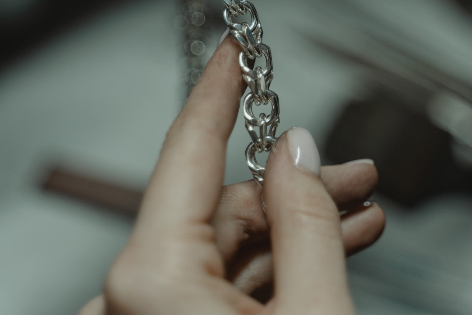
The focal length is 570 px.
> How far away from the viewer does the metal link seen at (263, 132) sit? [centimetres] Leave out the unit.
14.7
